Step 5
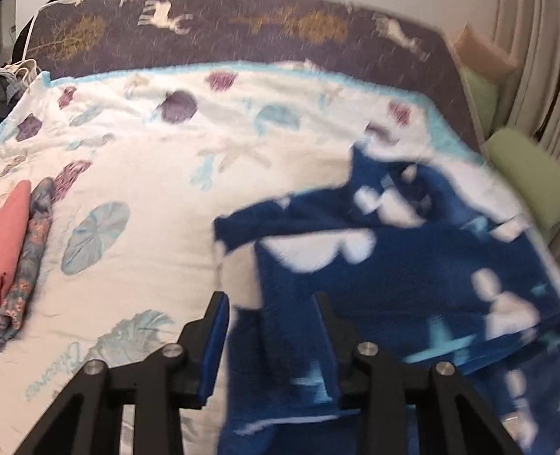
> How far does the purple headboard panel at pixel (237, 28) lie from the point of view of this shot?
0.75 m
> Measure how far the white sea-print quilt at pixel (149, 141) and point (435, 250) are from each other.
0.45 m
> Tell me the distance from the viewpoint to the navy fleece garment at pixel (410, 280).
0.18 m
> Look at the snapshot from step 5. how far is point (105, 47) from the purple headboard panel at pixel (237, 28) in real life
0.50 m
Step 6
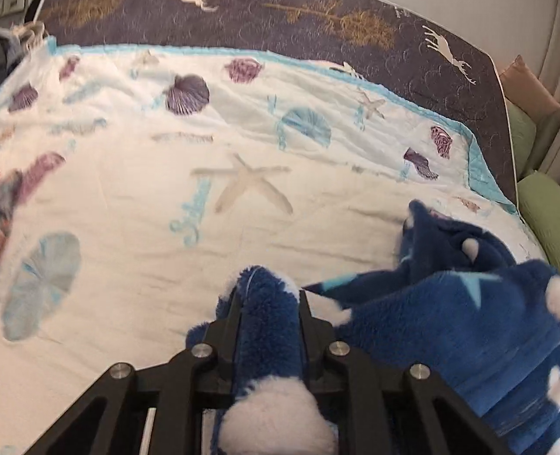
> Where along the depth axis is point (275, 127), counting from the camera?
0.48 m
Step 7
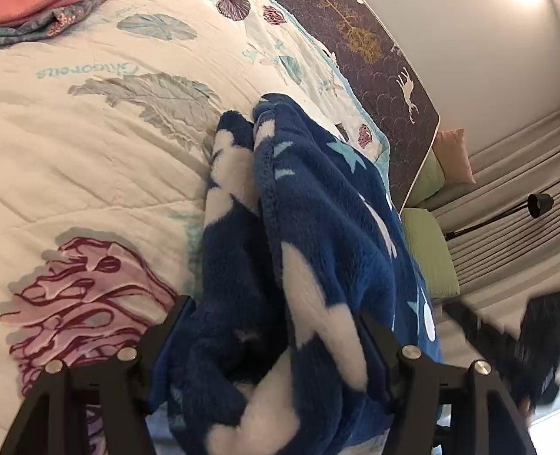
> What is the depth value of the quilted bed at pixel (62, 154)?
0.10 m
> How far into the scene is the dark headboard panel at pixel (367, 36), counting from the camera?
0.93 m
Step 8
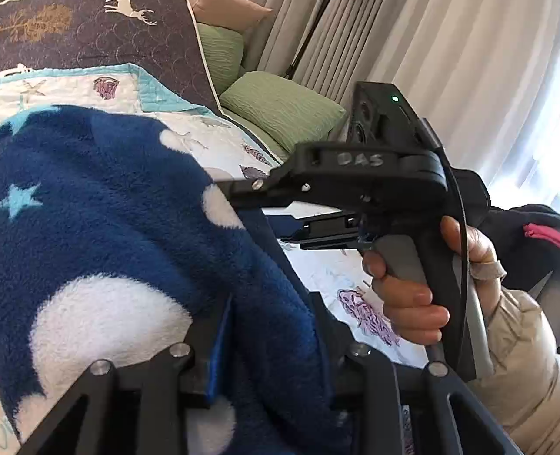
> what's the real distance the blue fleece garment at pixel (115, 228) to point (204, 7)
1.37 m
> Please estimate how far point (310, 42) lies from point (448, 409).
1.41 m
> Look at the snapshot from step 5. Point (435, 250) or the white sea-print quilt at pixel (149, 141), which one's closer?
Point (435, 250)
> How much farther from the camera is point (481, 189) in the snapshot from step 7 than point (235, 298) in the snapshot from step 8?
1.23 m
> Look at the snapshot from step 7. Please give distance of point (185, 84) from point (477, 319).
0.35 m
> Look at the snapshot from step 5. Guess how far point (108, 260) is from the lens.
0.22 m
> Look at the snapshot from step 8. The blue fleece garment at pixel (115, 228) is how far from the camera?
0.09 m
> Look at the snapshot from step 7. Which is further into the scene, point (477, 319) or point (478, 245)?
Point (478, 245)
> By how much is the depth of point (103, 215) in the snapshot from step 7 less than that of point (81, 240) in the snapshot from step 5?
0.14 m
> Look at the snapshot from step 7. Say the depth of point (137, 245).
0.12 m
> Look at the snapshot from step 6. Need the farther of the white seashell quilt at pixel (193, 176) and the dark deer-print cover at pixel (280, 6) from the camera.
The dark deer-print cover
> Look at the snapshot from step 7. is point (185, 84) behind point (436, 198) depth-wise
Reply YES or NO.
NO
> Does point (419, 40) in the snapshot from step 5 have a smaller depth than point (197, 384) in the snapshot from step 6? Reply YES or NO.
NO
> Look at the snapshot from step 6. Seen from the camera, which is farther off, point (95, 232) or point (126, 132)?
Point (126, 132)
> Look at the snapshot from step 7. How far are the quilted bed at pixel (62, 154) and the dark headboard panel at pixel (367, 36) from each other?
1.26 m
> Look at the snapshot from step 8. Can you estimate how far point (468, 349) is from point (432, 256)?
0.06 m
